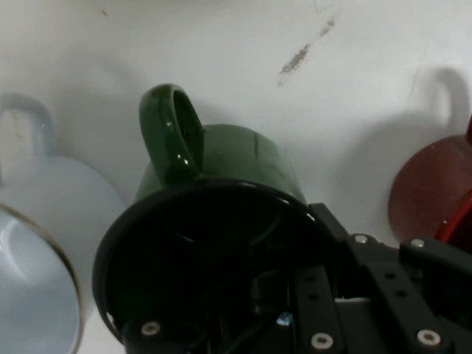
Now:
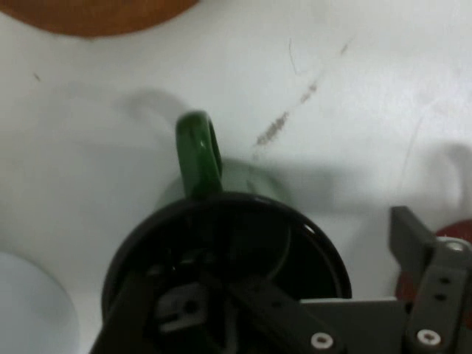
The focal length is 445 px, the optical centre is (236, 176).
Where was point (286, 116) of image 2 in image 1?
[307, 48]
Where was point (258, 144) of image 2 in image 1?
[283, 72]
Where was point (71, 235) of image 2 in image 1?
[127, 149]
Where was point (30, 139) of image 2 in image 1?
[97, 65]
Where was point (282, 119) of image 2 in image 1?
[304, 51]
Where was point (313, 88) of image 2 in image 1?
[331, 24]
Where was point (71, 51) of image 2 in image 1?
out of view
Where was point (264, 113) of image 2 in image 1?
[289, 45]
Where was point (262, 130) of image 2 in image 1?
[286, 60]
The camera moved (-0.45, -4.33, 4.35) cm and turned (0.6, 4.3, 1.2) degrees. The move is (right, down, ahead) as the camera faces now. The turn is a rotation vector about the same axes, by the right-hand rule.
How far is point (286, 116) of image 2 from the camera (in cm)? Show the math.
Same point in image 1: (307, 48)
Lens distortion: small
Without the rotation = (307, 48) rotated by (-0.6, -4.3, -1.2) degrees = (270, 53)
Parallax in y = 53 - 116 = -63 px
Pixels from centre = 53 - 176 = -123 px
Depth = (focal length * move down - pixels from centre * move ahead) / parallax = (445 * (-4.33) - (-123) * 4.35) / (-63) = (-1926.85 - (-535.05)) / (-63) = -1391.8 / (-63) = 22.1 cm
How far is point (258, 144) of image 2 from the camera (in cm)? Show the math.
Same point in image 1: (283, 72)
Lens distortion: small
Without the rotation = (283, 72) rotated by (-0.6, -4.3, -1.2) degrees = (247, 77)
Parallax in y = 77 - 144 = -67 px
Pixels from centre = 77 - 176 = -99 px
Depth = (focal length * move down - pixels from centre * move ahead) / parallax = (445 * (-4.33) - (-99) * 4.35) / (-67) = (-1926.85 - (-430.65)) / (-67) = -1496.2 / (-67) = 22.3 cm
